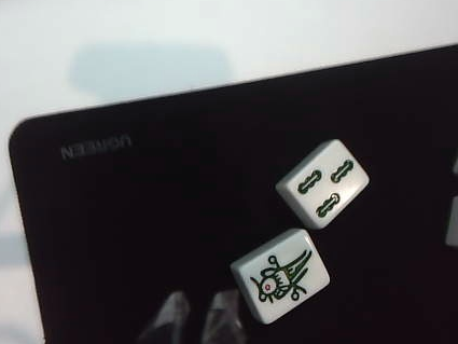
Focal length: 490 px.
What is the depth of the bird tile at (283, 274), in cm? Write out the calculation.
Physical size ≈ 4.5 cm
Edge pixels: (245, 297), (318, 254)
Size in the image = √((318 - 245)² + (297 - 254)²) = 85 px
Depth = focal length × physical size / size in the image = 490 × 4.5 / 85 = 25.9 cm
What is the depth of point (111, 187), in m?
0.259
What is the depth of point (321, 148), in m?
0.281
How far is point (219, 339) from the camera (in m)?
0.082
